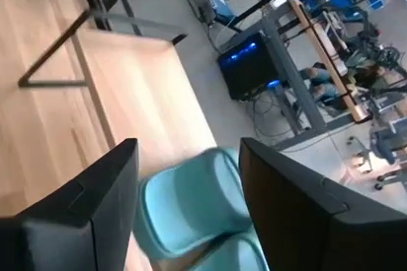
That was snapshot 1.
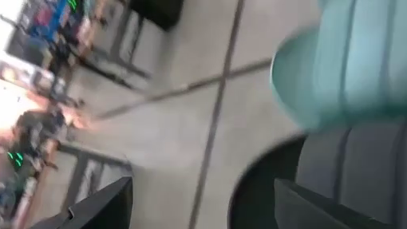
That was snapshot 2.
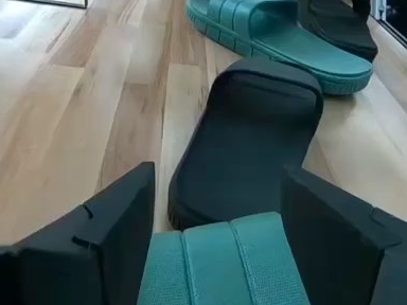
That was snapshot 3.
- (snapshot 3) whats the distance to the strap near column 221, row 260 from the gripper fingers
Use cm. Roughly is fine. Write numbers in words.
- six centimetres
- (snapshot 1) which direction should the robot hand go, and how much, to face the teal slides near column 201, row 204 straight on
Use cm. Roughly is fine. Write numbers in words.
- right: three centimetres, then down: seventeen centimetres
